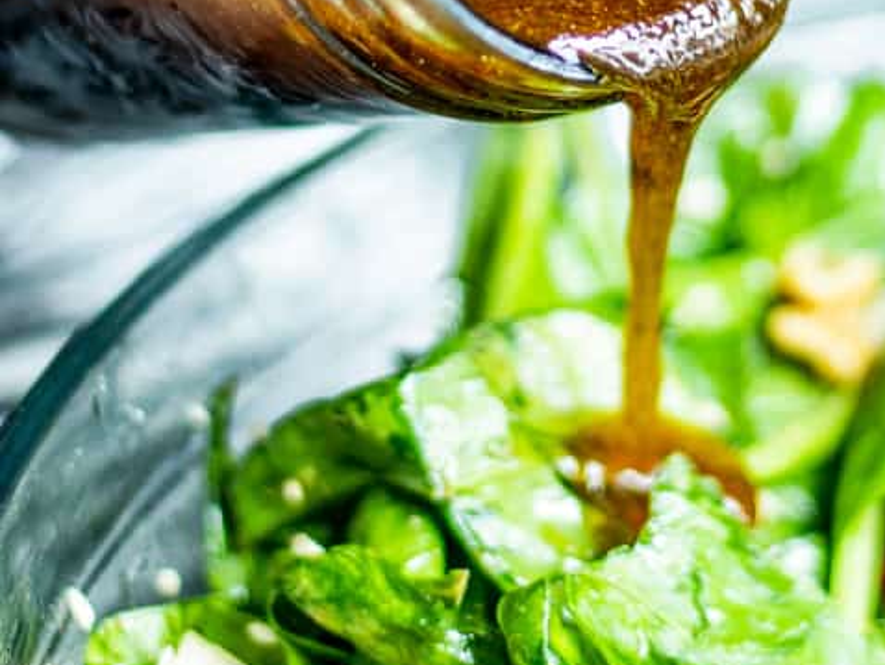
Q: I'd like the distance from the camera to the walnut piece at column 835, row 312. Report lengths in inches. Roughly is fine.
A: 15
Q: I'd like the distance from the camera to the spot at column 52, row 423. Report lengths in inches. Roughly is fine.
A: 13
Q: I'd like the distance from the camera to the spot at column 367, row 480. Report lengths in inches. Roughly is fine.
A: 14
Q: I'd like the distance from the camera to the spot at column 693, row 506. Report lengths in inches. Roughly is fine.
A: 13
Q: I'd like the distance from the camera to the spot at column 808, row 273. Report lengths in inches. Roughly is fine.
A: 15
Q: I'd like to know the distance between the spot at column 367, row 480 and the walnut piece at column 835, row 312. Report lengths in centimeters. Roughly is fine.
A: 6
